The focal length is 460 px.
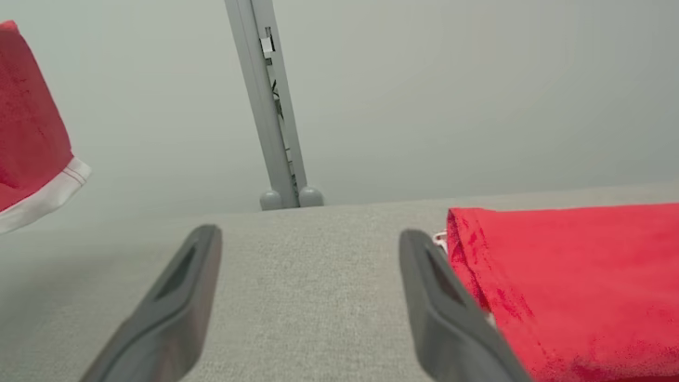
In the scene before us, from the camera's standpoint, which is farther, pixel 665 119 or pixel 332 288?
pixel 665 119

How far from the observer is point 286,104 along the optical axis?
709 mm

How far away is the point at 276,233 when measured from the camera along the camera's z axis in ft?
1.334

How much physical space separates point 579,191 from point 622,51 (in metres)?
0.294

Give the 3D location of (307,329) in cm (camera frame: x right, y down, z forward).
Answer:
(-2.0, 8.7, 28.0)

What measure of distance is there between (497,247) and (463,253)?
0.068 ft

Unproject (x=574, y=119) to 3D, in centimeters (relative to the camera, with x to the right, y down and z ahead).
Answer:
(33.0, -10.0, 65.9)

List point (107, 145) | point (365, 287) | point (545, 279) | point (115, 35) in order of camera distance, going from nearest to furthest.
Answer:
point (545, 279)
point (365, 287)
point (115, 35)
point (107, 145)

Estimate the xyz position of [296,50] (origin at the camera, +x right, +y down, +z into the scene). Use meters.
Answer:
(-0.062, -0.203, 0.669)

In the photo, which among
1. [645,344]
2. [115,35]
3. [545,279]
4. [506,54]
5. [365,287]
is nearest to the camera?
[645,344]

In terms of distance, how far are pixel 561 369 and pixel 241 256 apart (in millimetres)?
251

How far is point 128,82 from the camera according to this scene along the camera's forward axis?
724 mm

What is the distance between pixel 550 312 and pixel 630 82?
529 millimetres

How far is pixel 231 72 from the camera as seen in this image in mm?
697

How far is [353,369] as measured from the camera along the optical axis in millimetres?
246

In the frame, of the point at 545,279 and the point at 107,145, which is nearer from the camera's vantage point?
the point at 545,279

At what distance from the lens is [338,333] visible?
0.895ft

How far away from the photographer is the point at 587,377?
198 mm

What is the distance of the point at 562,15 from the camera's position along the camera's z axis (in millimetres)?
601

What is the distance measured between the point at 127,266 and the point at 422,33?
47.7 centimetres

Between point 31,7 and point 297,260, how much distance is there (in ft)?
2.134

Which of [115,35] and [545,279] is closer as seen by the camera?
[545,279]

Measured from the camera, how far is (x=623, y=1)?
0.583 metres
